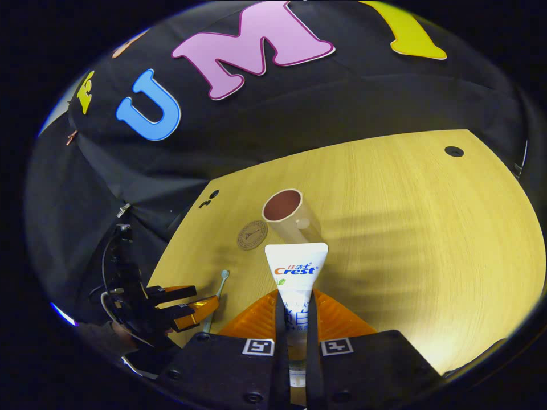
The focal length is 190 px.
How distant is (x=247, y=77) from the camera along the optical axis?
363 mm

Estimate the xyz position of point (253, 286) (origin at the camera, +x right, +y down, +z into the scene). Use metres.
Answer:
(-0.043, 0.181, 0.325)

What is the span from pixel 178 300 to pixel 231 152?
59.8 cm

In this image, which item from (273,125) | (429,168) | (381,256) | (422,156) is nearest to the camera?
(381,256)

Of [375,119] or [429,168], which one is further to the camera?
[375,119]

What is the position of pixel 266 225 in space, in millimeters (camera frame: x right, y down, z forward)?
(-16, 57, 441)

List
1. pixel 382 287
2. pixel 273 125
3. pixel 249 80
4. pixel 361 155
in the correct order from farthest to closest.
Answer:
1. pixel 273 125
2. pixel 361 155
3. pixel 249 80
4. pixel 382 287

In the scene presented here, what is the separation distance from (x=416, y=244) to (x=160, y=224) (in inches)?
48.01

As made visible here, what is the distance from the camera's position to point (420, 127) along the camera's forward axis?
364 mm

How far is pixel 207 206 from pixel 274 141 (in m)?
0.41

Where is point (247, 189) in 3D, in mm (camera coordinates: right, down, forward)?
(-93, -63, 645)

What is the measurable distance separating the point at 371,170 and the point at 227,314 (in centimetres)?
48.8

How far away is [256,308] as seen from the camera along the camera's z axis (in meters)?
0.11

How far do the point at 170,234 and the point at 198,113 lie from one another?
88.1 centimetres

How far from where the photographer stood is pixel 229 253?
44.1cm

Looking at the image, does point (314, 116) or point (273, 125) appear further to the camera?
point (273, 125)

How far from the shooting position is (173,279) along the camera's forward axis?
1.617 ft

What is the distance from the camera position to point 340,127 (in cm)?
47.1

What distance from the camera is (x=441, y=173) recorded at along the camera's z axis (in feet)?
0.87

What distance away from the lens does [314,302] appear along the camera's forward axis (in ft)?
0.36

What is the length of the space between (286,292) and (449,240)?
27.1cm

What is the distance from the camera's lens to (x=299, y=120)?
479 mm

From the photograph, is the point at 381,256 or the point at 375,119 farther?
the point at 375,119
